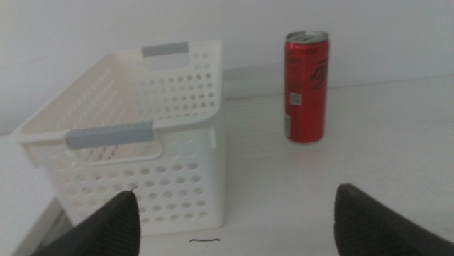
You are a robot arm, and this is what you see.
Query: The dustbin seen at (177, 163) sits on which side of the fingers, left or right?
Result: Left
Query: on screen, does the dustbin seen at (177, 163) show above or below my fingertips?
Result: Above
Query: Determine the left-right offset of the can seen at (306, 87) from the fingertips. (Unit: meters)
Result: Right 0.098 m
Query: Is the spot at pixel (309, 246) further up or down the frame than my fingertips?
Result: Down
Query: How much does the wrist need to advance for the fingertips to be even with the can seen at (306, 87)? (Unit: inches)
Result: 11.8 in
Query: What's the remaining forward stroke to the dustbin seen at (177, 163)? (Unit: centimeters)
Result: 14.3 cm
